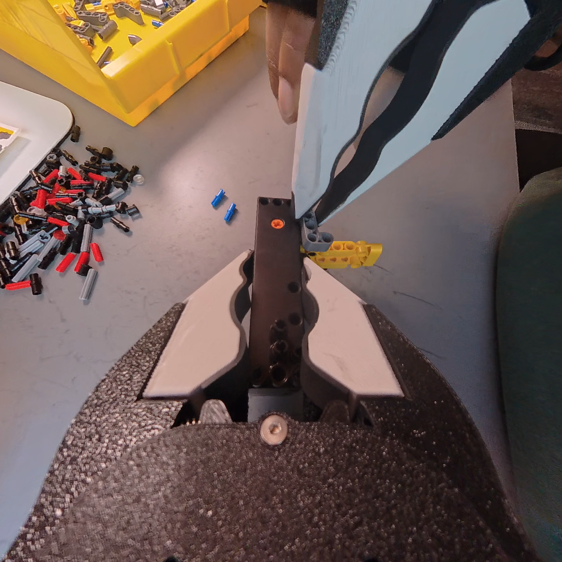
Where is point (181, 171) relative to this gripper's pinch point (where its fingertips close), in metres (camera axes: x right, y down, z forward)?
(-0.089, -0.084, 0.059)

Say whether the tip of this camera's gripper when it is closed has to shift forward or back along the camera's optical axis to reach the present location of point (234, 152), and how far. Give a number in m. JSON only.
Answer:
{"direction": "forward", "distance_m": 0.068}

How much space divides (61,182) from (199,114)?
0.448 feet

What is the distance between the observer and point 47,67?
8.41 inches

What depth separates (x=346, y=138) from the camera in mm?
96

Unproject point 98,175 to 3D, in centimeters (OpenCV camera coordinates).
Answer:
(-15.6, -9.1, 20.2)

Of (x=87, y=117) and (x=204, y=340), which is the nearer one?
(x=204, y=340)

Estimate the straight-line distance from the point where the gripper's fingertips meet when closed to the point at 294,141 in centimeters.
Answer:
14.2

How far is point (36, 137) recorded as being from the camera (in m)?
0.211

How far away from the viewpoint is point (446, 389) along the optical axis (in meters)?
0.065

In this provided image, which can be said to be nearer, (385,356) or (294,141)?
(385,356)

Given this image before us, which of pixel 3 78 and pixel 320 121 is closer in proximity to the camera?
pixel 320 121

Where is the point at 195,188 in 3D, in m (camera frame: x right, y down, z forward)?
(-0.075, -0.081, 0.207)

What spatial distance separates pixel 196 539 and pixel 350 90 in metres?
0.125

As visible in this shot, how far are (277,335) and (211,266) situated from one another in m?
0.105

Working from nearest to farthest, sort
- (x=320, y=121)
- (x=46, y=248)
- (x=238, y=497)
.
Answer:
(x=238, y=497) → (x=320, y=121) → (x=46, y=248)

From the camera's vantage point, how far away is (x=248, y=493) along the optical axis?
4.3 centimetres

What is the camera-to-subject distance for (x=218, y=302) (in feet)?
0.314

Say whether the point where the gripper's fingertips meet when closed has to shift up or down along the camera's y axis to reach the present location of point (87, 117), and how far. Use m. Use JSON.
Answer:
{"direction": "up", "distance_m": 0.142}

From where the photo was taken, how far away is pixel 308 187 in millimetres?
113

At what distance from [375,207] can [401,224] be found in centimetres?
2.6

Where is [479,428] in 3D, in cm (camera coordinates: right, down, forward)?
(13.2, 9.8, 15.7)

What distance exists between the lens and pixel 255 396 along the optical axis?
0.157 metres

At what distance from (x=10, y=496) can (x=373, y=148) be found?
271 mm

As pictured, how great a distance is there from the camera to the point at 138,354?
0.073 m

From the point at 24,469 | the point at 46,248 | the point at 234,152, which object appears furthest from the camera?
the point at 234,152

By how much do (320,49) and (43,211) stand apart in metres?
0.234
